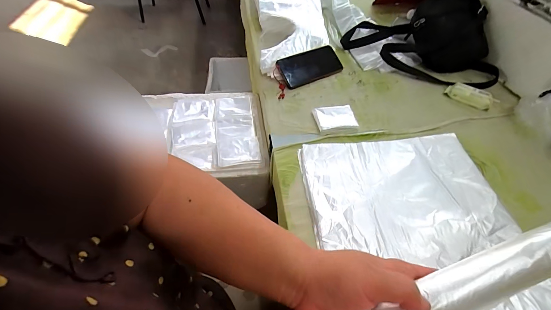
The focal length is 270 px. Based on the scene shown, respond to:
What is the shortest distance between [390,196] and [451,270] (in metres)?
0.181

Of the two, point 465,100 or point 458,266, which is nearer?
point 458,266

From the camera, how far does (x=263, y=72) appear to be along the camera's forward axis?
671mm

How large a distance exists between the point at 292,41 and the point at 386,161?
402 mm

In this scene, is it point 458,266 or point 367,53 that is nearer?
point 458,266

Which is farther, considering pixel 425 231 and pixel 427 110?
pixel 427 110

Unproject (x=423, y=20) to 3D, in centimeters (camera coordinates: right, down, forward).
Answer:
(37.0, -33.8, 67.8)

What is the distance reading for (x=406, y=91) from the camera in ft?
2.077

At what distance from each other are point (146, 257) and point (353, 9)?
0.871 m

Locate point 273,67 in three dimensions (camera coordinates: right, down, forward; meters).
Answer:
(-0.006, -0.211, 0.655)

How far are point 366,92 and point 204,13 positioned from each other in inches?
90.16

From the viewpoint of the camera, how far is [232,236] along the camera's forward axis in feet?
0.904

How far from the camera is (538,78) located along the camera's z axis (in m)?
0.564

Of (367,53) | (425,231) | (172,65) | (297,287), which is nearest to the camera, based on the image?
(297,287)

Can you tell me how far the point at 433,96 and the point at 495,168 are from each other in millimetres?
205

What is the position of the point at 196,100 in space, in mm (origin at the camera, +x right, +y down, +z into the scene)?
(-190, -132, 654)

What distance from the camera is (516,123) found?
0.549 meters

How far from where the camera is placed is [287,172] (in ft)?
1.579

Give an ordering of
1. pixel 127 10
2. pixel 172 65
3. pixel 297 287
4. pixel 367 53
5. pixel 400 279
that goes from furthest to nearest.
pixel 127 10 → pixel 172 65 → pixel 367 53 → pixel 297 287 → pixel 400 279

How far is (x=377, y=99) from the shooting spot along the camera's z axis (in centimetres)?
61.1

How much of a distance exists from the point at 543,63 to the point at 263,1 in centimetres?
72.9

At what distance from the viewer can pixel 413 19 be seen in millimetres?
702

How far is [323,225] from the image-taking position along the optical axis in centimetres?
40.8
